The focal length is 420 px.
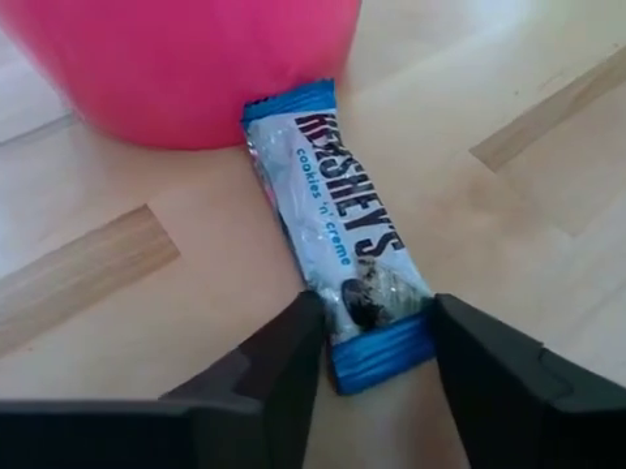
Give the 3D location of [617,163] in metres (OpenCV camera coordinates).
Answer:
(0.104, -0.024, 0.138)

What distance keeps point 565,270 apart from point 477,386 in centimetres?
6.0

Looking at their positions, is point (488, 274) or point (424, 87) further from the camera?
point (424, 87)

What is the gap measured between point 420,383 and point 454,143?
8.1 centimetres

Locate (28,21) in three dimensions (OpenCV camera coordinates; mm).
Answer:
(-66, -49, 101)

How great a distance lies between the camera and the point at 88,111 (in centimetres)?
13.1

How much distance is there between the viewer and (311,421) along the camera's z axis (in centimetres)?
9.5

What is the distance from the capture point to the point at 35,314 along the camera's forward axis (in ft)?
0.361

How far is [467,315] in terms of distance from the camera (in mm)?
89

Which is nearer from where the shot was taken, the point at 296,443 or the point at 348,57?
the point at 296,443

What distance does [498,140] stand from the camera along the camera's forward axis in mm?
142

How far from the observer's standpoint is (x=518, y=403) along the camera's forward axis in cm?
6.3

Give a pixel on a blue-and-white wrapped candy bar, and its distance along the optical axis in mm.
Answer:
(342, 248), 107 mm

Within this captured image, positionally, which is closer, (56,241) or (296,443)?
(296,443)

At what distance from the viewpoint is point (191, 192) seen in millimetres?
130

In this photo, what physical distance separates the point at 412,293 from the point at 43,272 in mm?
97

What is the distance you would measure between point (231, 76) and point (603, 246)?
11.9cm

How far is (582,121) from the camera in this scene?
0.484 feet
